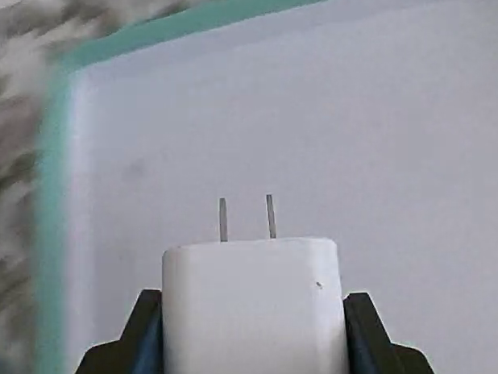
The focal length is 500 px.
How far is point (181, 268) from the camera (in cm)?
10.4
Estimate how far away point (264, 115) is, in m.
0.227
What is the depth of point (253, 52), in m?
0.246
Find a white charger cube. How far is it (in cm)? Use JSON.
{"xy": [255, 334], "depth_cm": 9.7}
